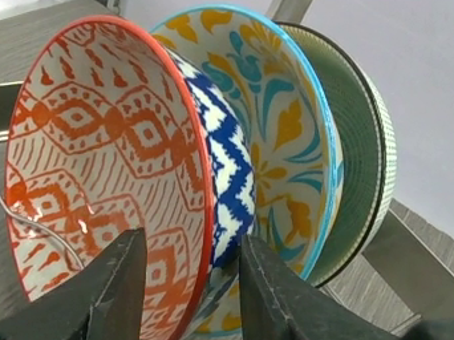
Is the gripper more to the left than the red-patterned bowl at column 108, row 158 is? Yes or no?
no

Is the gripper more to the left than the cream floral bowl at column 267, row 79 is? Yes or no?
yes

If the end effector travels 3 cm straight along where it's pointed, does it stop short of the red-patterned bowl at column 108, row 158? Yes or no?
yes

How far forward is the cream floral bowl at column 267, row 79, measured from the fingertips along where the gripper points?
About 80 mm along the axis.

